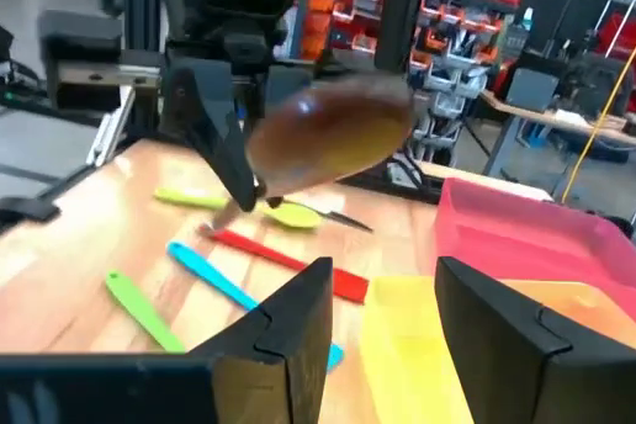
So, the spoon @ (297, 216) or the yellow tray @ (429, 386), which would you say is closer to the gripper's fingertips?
yellow tray
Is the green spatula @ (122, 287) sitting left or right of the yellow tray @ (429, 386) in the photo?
left
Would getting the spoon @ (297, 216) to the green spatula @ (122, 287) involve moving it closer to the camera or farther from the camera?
closer
